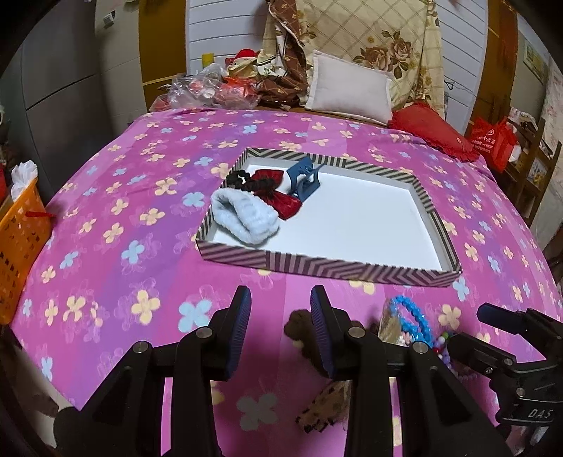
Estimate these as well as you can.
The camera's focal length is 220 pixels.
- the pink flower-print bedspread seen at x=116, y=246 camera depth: 0.25 metres
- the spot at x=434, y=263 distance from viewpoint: 0.26 metres
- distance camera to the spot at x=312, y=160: 0.37 metres
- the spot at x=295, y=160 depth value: 0.37 metres
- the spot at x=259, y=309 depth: 0.21 metres
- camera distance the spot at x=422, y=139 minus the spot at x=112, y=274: 0.39 metres
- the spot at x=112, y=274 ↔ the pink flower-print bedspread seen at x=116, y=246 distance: 0.05 metres
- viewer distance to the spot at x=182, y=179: 0.35 metres
